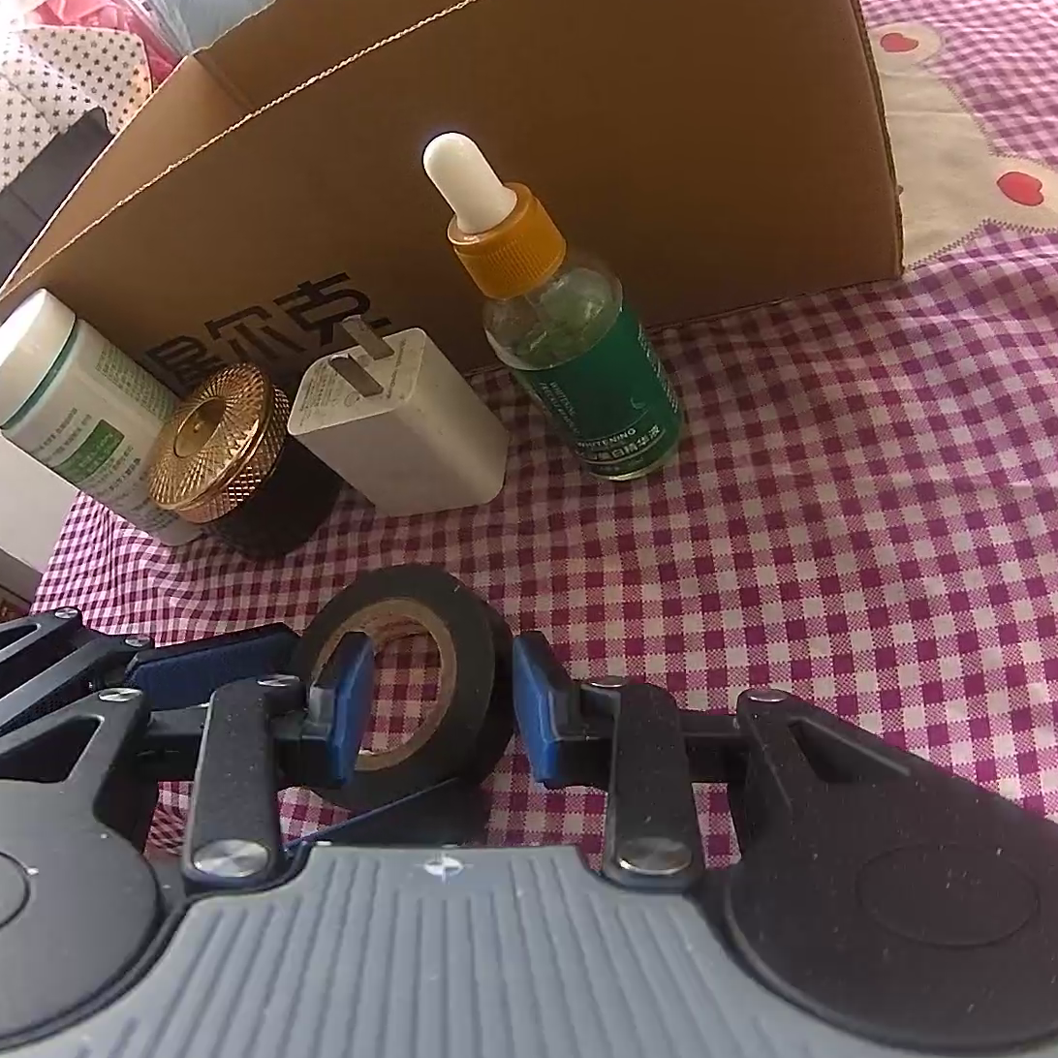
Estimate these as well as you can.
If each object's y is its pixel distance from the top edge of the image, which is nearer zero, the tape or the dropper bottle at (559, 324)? the dropper bottle
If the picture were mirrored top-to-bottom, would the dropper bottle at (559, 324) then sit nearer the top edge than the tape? no
